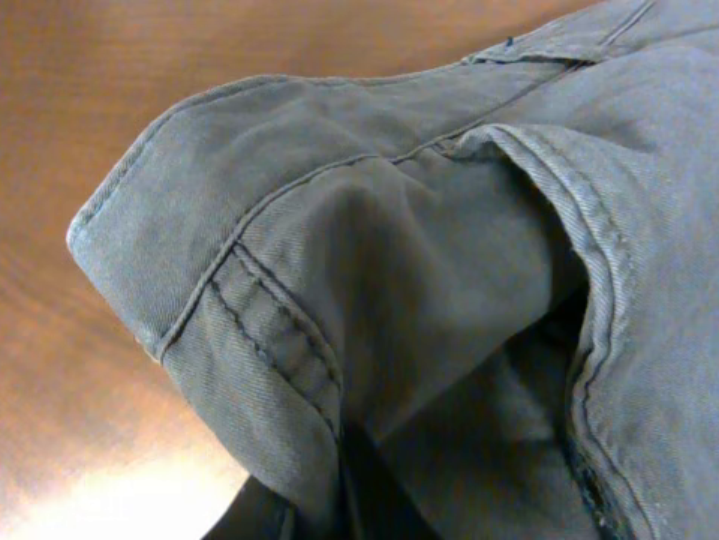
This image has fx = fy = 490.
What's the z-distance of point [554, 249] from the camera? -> 17.3cm.
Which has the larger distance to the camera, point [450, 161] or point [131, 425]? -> Point [131, 425].
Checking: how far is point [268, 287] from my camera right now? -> 8.2cm.
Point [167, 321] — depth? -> 8.4cm.
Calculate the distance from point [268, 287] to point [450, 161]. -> 11.9cm.
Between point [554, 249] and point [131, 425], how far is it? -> 22.3cm.
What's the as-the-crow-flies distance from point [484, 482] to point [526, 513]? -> 1.6cm.
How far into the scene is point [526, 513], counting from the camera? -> 17.2cm.
